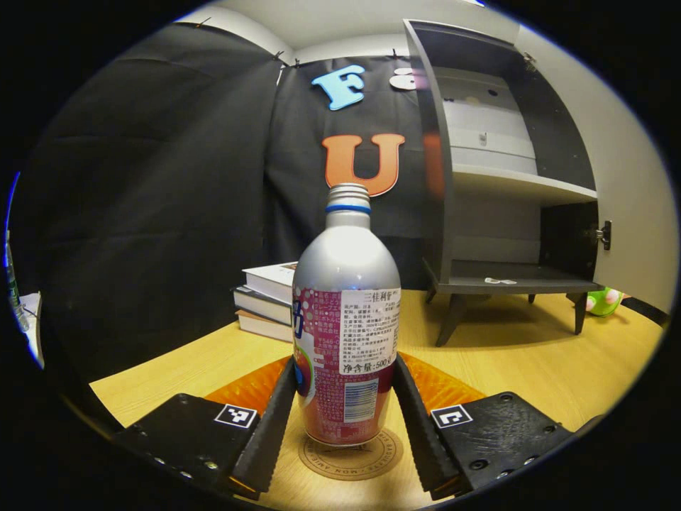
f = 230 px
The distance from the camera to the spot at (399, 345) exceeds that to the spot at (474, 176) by 6 centimeters.
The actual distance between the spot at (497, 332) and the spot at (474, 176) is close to 33 centimeters.
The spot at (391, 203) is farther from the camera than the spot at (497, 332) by 37 centimeters.
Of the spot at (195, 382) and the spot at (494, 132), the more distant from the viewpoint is the spot at (494, 132).
